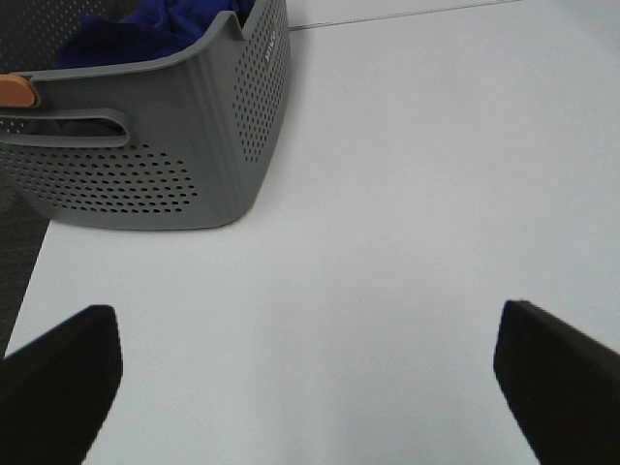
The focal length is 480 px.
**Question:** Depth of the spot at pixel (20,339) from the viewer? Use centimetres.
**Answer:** 40.7 centimetres.

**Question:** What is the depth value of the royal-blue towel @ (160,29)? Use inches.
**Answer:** 19.0 inches.

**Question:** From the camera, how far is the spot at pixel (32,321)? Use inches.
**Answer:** 16.5 inches.

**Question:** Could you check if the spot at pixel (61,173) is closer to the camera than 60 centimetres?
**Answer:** Yes.

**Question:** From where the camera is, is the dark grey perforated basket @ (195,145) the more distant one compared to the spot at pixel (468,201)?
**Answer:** No.

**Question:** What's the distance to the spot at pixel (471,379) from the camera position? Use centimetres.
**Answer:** 35.0 centimetres.

